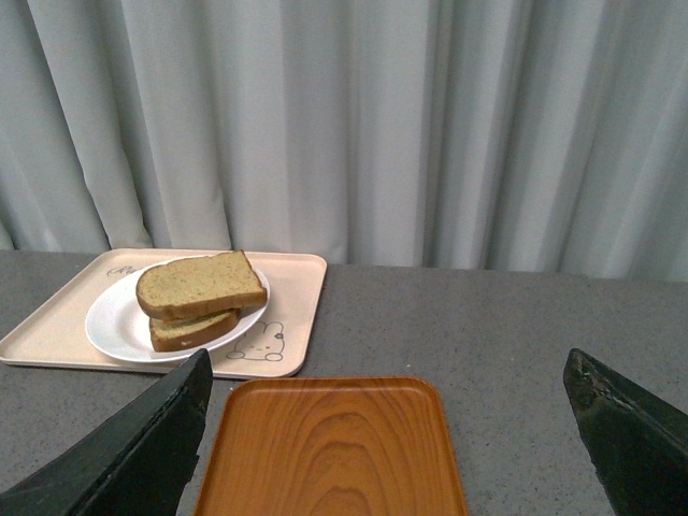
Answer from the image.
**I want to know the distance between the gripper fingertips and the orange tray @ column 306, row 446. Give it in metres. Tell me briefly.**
0.336 m, roughly.

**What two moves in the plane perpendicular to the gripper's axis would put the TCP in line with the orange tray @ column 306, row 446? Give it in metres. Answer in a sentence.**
Move the gripper 0.044 m left and 0.279 m down.

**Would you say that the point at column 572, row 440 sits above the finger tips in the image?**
No.

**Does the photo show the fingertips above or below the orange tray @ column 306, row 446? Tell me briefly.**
In the photo, the fingertips are above the orange tray @ column 306, row 446.

